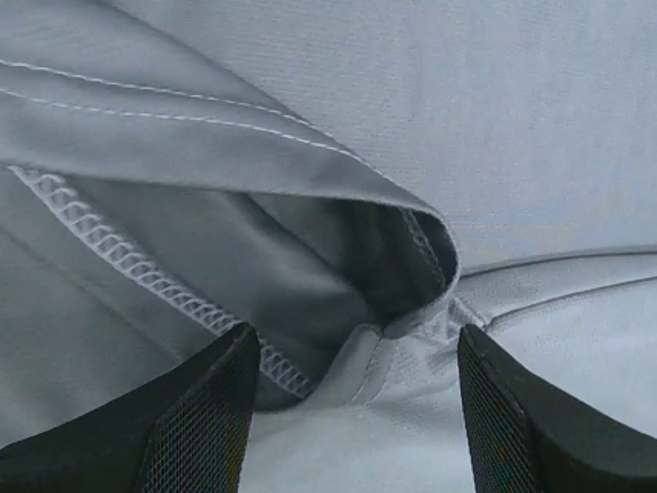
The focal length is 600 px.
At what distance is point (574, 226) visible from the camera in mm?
199

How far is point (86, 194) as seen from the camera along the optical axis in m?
0.135

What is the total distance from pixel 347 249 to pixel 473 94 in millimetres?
56

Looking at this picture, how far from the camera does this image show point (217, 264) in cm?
15.2

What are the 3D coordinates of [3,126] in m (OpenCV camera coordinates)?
(-0.057, -0.021, 0.111)

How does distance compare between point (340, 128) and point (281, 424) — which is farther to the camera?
point (281, 424)

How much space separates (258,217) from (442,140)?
0.057 metres

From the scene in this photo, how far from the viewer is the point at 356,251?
16.3cm

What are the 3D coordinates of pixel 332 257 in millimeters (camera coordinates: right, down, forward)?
(1, 3, 164)

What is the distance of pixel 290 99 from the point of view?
14.8 cm

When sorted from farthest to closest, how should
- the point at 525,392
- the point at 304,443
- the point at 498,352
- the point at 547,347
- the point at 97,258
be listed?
the point at 547,347 > the point at 304,443 > the point at 97,258 > the point at 498,352 > the point at 525,392

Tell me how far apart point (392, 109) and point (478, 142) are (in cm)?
3.0

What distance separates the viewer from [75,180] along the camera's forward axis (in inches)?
5.27

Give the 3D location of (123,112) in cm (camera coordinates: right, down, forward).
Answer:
(-3.8, -2.5, 11.8)

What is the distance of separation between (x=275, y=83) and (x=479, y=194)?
0.071 metres

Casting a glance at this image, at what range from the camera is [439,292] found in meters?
0.155

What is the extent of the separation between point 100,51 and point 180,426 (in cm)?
7.3

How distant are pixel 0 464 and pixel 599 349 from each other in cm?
21.1

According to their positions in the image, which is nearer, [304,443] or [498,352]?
[498,352]

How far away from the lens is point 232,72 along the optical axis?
14.0 centimetres

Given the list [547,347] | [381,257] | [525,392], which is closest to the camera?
[525,392]

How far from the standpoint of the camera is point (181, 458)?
9.3 cm

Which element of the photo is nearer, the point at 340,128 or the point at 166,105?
the point at 166,105
